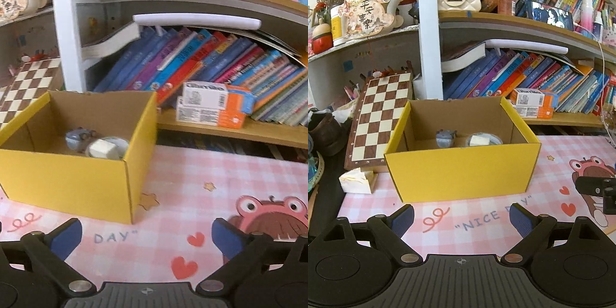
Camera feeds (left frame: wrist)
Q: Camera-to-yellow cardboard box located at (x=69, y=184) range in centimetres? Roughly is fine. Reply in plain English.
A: Approximately 27 centimeters.
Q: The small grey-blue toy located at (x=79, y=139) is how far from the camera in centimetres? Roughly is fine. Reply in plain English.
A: Close to 41 centimeters.
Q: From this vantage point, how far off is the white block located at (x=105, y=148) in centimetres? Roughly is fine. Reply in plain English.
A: It's about 36 centimeters away.
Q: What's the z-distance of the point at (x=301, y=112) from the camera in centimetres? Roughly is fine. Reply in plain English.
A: Approximately 45 centimeters.
